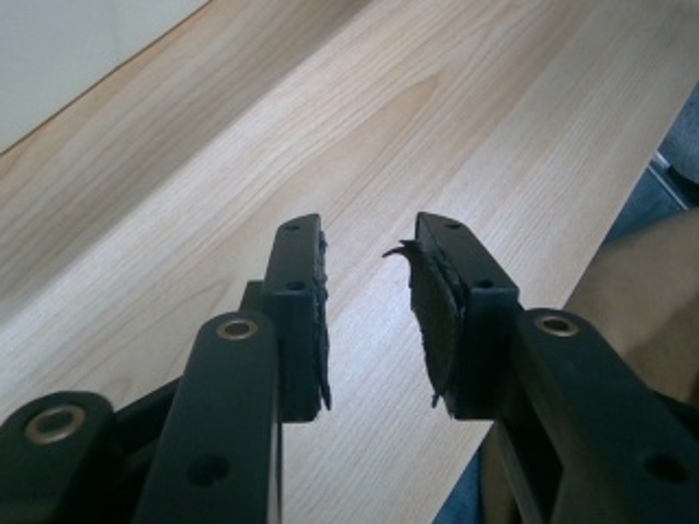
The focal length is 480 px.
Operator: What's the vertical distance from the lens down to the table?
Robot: 18.3cm
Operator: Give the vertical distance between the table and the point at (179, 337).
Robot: 0.0cm
